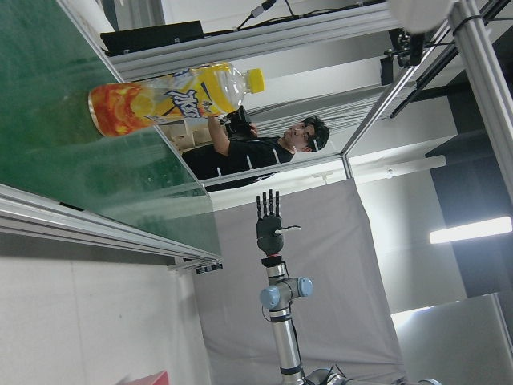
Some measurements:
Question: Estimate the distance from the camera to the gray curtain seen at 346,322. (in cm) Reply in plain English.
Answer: Its depth is about 182.5 centimeters.

